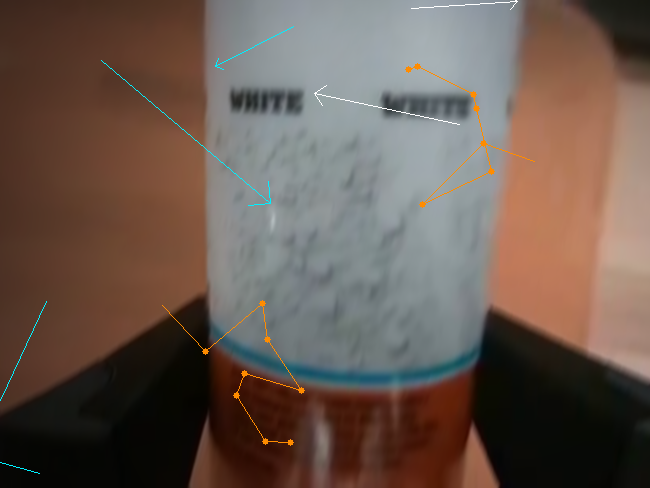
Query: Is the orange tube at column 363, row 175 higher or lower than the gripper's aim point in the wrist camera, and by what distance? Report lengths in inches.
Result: 1.5 inches up
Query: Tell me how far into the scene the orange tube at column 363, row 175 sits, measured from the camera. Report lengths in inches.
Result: 2.6 inches
